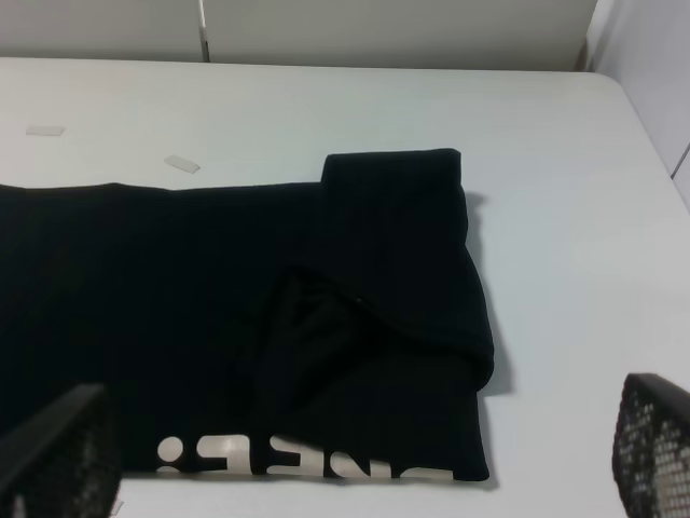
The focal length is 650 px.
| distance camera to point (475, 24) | 697mm. |
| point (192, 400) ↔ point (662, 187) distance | 436mm. |
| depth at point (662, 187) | 579mm. |
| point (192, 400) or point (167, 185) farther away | Point (167, 185). |
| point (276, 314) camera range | 429mm. |
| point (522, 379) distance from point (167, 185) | 322mm. |
